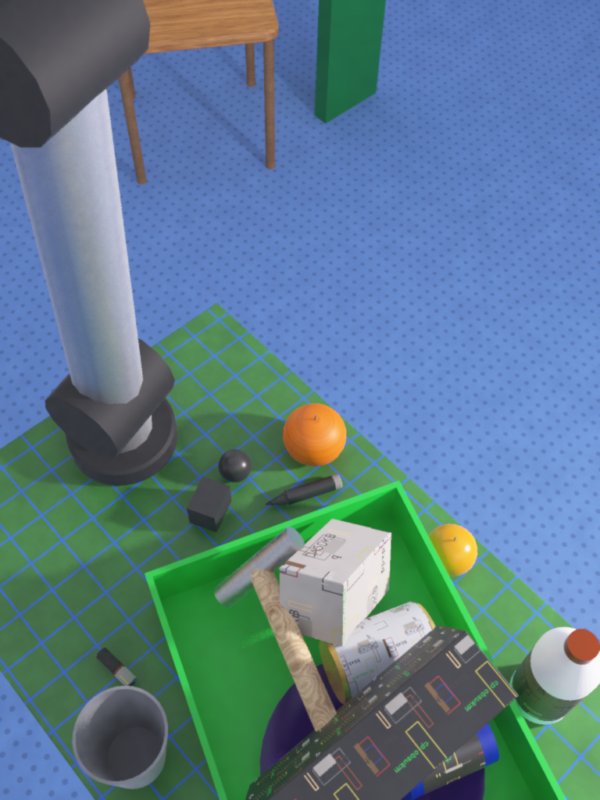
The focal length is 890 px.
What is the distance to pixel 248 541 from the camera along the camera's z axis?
0.973 meters

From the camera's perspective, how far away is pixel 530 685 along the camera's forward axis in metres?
0.890

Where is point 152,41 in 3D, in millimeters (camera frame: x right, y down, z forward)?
(-367, -892, 2225)

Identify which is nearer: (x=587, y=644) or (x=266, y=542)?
(x=587, y=644)

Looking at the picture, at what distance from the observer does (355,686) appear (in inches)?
34.52

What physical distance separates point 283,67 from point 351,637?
7.874ft

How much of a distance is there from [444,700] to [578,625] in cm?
131.1

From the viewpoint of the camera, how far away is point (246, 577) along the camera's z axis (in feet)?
3.072

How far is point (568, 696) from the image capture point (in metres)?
0.852

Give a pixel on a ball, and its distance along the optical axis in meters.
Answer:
[234, 466], 1.064 meters

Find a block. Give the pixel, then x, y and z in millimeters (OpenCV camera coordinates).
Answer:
(209, 504), at (-104, 121, 1035)

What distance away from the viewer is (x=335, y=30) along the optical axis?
2.495 m

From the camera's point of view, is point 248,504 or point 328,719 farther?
point 248,504

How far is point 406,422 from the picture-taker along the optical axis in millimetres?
2174

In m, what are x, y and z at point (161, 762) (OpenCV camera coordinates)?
(-0.133, 0.348, 0.859)

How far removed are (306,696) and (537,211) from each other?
6.629 ft

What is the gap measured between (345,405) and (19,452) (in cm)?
118.0

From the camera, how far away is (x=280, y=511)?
1075mm

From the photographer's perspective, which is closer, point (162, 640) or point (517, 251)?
point (162, 640)
